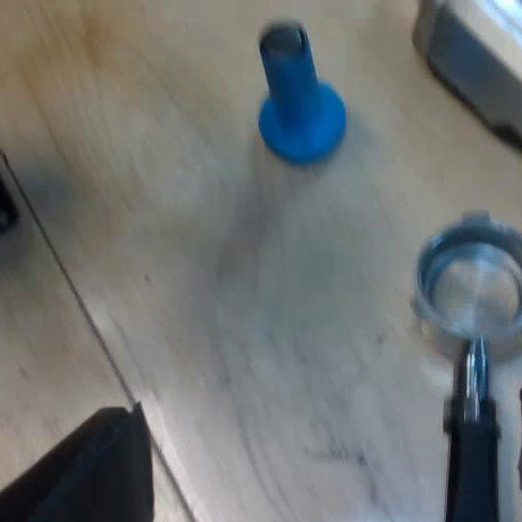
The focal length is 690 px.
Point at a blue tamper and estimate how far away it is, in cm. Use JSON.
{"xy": [297, 96], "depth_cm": 36.3}
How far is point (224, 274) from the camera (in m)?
0.38
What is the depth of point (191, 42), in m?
0.44
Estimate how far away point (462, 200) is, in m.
0.38
